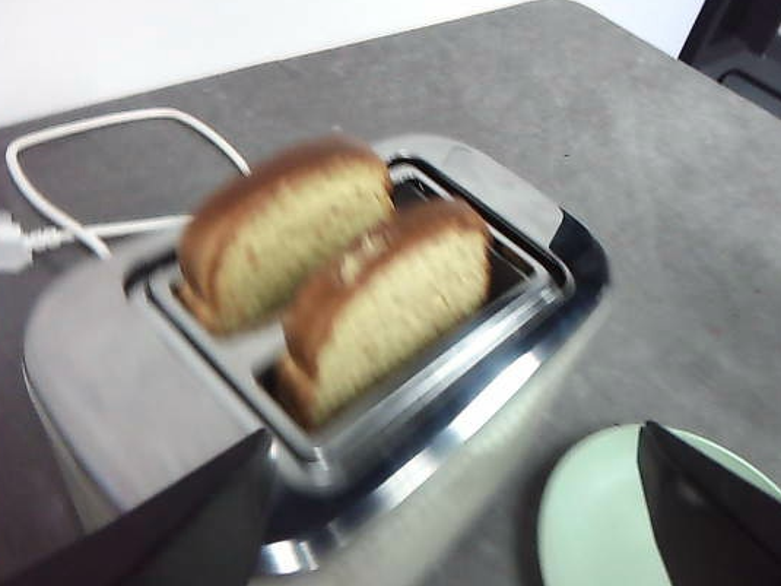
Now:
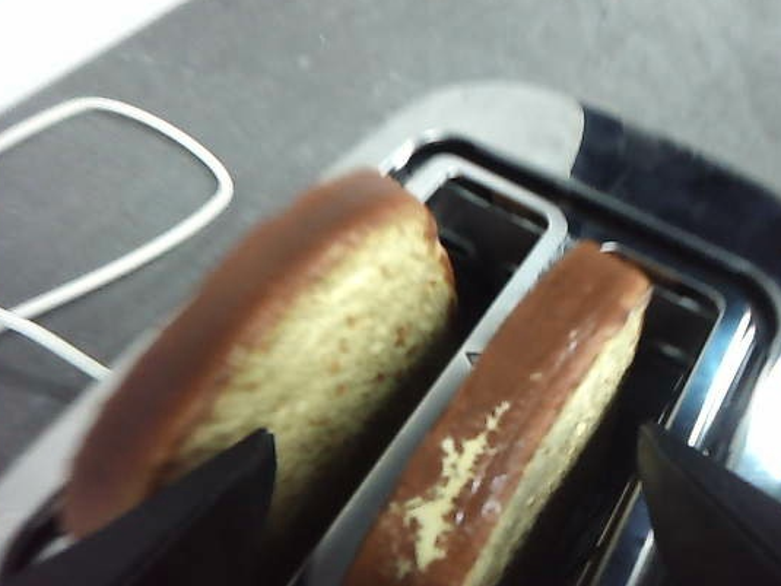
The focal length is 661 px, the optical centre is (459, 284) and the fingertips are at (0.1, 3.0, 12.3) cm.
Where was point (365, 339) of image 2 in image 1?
[338, 227]
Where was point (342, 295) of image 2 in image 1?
[334, 191]
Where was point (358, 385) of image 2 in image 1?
[327, 253]
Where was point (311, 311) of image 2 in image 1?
[319, 189]
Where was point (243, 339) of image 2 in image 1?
[287, 177]
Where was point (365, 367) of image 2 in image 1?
[332, 245]
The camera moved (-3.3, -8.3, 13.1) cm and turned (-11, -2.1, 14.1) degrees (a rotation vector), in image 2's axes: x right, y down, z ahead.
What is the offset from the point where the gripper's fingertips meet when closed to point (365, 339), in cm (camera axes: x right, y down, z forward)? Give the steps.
In image 1: (338, 227)
Lens distortion: small
Without the rotation = (338, 227) rotated by (11, 2.1, -14.1) degrees = (333, 127)
Shift in y = 127 − 339 = -212 px
Pixels from centre = 127 − 284 = -157 px
Depth = (focal length × move down − pixels from centre × move ahead) ÷ shift = (661 × (-8.3) − (-157) × 13.1) ÷ (-212) = (-5486.3 − (-2056.7)) ÷ (-212) = -3429.6 ÷ (-212) = 16.2 cm
Right of the camera = (x − centre x) × depth ÷ focal length = (365 − 459) × 16.2 ÷ 661 = -2.3 cm
Down from the camera = (y − centre y) × depth ÷ focal length = (339 − 284) × 16.2 ÷ 661 = 1.3 cm
From the fingertips = (right, down, depth) − fingertips = (-2.3, 1.3, 16.2) − (0.1, 3.0, 12.3) = (-2.4, -1.7, 3.9) cm
Between the fingers? no
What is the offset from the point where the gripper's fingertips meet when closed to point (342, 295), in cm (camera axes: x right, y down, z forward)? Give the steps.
In image 1: (334, 191)
Lens distortion: small
Without the rotation = (334, 191) rotated by (11, 2.1, -14.1) degrees = (319, 91)
Shift in y = 91 − 295 = -204 px
Pixels from centre = 91 − 284 = -193 px
Depth = (focal length × move down − pixels from centre × move ahead) ÷ shift = (661 × (-8.3) − (-193) × 13.1) ÷ (-204) = (-5486.3 − (-2528.3)) ÷ (-204) = -2958 ÷ (-204) = 14.5 cm
Right of the camera = (x − centre x) × depth ÷ focal length = (342 − 459) × 14.5 ÷ 661 = -2.6 cm
Down from the camera = (y − centre y) × depth ÷ focal length = (295 − 284) × 14.5 ÷ 661 = 0.2 cm
From the fingertips = (right, down, depth) − fingertips = (-2.6, 0.2, 14.5) − (0.1, 3.0, 12.3) = (-2.7, -2.8, 2.2) cm
Between the fingers? no
